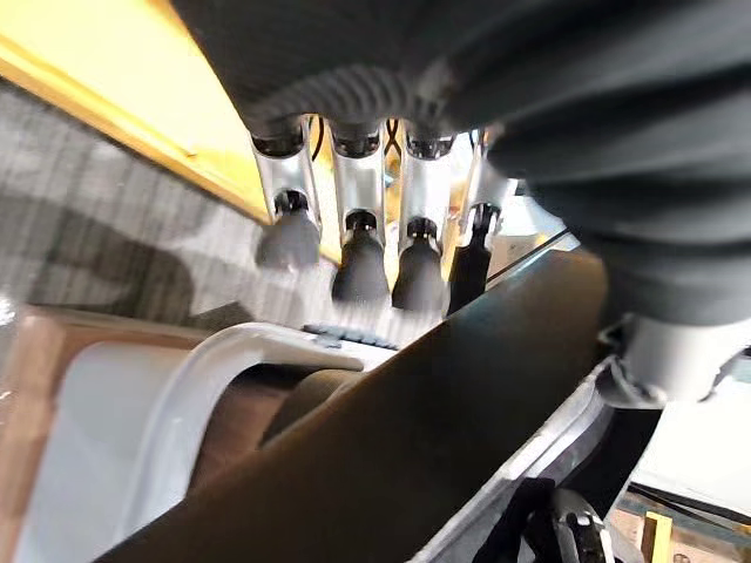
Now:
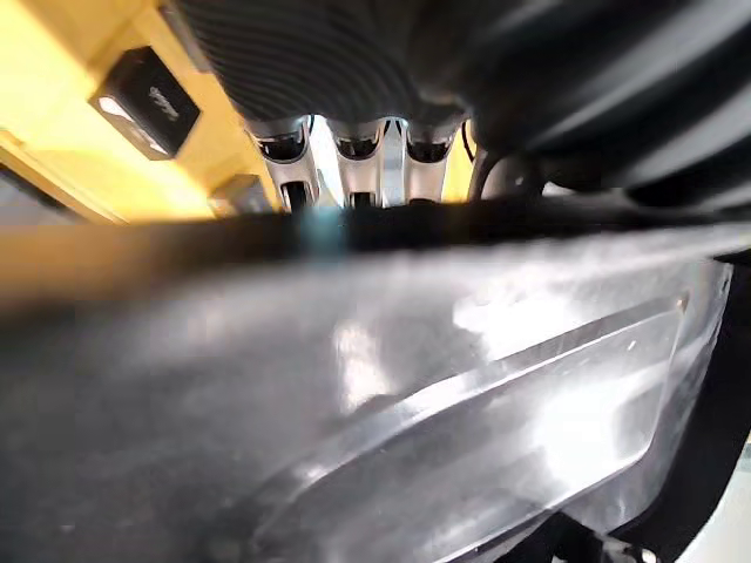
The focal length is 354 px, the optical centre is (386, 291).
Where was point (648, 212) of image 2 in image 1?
moved
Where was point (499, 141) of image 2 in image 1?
on the gripper
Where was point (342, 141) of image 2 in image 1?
on the gripper
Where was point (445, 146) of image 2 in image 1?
on the gripper
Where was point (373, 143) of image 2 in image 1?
on the gripper
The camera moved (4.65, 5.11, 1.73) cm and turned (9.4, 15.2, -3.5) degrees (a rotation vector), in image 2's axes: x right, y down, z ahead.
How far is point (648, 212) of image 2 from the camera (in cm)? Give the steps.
In image 1: it moved, so can't triangulate
Estimated depth ≈ 6.4 cm
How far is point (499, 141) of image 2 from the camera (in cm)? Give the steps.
In image 1: it moves with the camera, so can't triangulate
Estimated depth ≈ 6.3 cm
